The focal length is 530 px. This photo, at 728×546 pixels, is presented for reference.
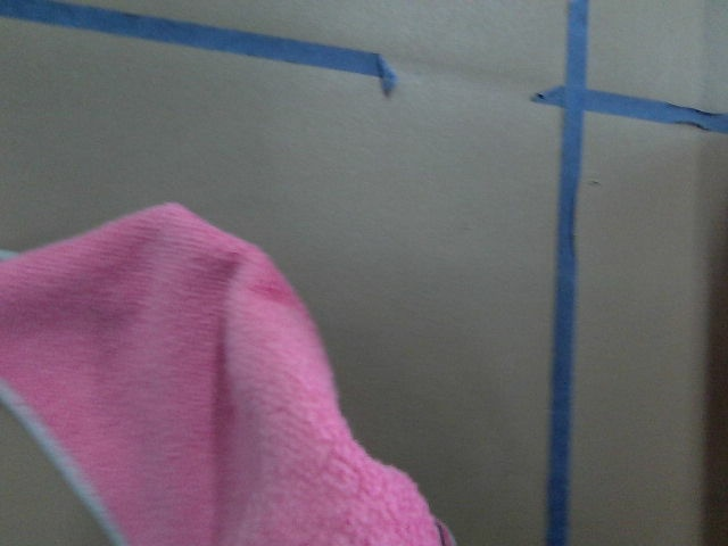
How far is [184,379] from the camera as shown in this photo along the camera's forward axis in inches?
7.57

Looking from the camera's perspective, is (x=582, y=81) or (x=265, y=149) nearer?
(x=265, y=149)

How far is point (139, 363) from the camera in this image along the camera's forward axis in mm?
194

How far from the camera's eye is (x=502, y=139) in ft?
0.75

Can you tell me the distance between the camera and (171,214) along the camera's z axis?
0.658 feet

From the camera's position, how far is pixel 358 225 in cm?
21.9

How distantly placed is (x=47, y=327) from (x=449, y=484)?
0.17m

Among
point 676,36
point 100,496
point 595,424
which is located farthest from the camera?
point 676,36

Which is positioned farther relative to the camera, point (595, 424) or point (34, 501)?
point (595, 424)

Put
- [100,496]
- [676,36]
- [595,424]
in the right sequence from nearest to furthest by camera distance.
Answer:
1. [100,496]
2. [595,424]
3. [676,36]

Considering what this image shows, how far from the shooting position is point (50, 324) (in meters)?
0.19

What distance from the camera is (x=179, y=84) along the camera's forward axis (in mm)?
213

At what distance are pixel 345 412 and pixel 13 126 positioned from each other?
0.563 feet

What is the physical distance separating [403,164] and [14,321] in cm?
16.0

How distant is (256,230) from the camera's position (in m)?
0.21

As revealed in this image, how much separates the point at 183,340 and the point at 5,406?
7.1 centimetres

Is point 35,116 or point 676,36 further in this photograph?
point 676,36

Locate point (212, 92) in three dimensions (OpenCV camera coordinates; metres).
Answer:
(-0.063, -0.073, 0.215)

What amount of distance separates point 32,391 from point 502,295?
18.6 centimetres

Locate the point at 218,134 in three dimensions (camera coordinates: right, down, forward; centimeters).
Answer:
(-6.0, -5.6, 21.4)

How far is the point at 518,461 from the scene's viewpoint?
0.720 feet

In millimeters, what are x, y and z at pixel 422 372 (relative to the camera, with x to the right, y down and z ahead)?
(24, 42, 217)

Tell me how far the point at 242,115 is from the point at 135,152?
0.147 ft
